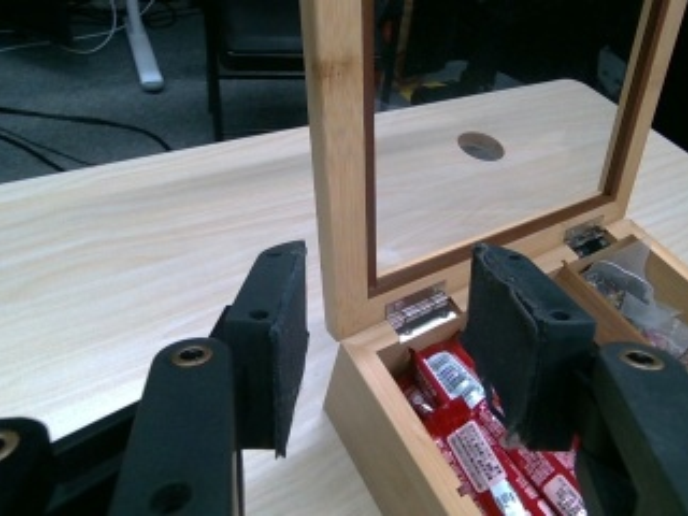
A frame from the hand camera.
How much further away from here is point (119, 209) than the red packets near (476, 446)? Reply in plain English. Around 16.1 centimetres deeper.
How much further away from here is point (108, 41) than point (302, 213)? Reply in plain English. Around 132.3 centimetres deeper.
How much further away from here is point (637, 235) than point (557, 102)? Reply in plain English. Around 5.9 centimetres deeper.
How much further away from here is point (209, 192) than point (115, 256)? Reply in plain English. Around 5.6 centimetres deeper.
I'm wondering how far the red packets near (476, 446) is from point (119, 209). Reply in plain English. About 29.9 centimetres, straight-line.
